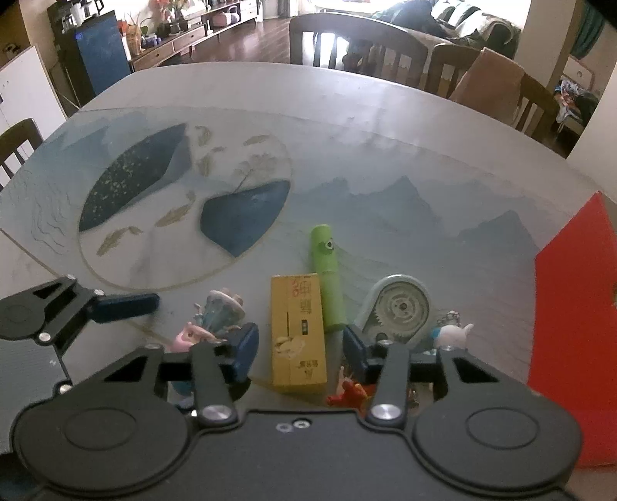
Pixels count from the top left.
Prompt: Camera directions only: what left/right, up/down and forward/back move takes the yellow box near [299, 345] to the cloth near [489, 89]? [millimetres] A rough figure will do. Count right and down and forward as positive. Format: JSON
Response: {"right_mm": 550, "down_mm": -556, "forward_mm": 439}

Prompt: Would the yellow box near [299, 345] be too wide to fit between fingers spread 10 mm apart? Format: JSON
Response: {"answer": true}

